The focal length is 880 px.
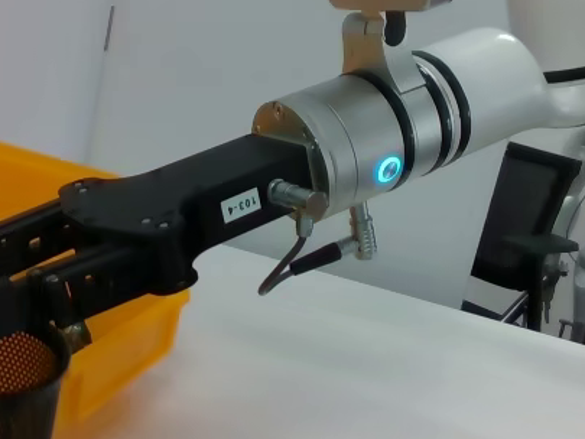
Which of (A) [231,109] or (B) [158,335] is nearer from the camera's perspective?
(B) [158,335]

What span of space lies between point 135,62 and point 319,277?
276mm

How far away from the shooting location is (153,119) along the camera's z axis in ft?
2.829

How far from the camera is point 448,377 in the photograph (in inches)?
25.97

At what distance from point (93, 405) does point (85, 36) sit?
45.9cm

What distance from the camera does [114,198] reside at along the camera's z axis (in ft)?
1.109

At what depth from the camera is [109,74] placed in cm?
85.6

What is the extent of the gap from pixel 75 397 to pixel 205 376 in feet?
0.543

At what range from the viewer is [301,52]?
0.823 meters

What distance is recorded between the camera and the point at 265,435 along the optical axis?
516 millimetres

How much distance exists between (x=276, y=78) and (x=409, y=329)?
26.9cm

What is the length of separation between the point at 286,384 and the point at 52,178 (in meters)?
0.204

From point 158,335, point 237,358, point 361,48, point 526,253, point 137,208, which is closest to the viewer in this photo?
point 137,208

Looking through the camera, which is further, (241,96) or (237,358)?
(241,96)

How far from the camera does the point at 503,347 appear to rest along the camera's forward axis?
75.1cm

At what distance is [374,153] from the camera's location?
36.2cm

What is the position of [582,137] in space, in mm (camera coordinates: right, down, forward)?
(648, -184, 2001)

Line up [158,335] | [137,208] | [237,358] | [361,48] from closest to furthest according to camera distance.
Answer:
1. [137,208]
2. [361,48]
3. [158,335]
4. [237,358]

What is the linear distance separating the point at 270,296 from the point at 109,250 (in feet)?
1.425

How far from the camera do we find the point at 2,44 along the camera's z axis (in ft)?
2.209

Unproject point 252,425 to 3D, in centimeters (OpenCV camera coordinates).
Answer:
(-2.4, 12.1, 52.4)

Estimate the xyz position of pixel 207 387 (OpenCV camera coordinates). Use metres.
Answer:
(-0.054, 0.106, 0.559)

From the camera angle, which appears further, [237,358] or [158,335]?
[237,358]
